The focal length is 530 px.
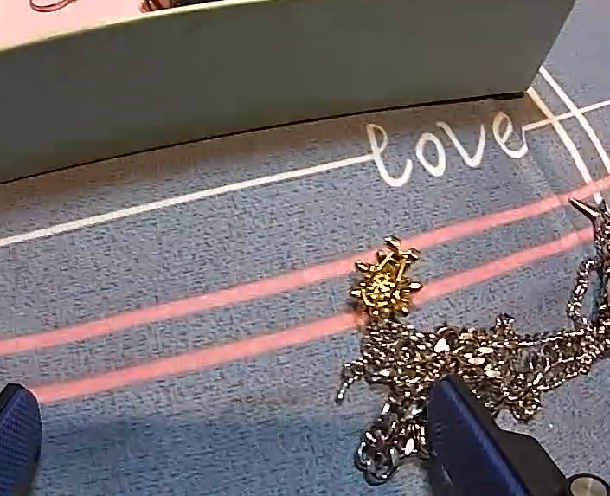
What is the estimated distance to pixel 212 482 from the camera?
0.11m

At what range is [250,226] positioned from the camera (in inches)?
5.65

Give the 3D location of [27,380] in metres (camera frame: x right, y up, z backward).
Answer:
(-0.068, -0.034, -0.116)

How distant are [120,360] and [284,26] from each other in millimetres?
94

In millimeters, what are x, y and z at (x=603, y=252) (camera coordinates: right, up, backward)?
(101, -2, -158)

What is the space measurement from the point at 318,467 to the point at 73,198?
0.10 meters

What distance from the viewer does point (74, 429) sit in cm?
11.2

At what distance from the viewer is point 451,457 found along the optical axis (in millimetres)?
104

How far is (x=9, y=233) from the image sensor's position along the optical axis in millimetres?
134

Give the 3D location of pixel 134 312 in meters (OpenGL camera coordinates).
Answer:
(-0.043, -0.017, -0.128)

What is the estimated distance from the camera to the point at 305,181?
0.499 feet

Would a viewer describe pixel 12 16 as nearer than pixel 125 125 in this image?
No

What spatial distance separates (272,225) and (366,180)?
0.105 ft

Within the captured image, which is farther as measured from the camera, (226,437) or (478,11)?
(478,11)

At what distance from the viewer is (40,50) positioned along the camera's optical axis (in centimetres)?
10.9

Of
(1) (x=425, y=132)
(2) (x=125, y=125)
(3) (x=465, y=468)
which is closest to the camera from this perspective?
(3) (x=465, y=468)

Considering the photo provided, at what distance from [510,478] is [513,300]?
0.236 ft

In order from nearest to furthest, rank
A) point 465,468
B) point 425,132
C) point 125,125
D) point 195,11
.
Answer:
1. point 465,468
2. point 195,11
3. point 125,125
4. point 425,132

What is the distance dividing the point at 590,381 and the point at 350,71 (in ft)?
0.38

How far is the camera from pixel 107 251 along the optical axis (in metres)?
0.14

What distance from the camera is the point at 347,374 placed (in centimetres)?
12.7

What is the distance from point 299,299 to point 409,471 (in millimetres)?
52

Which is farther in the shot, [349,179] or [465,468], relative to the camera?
[349,179]
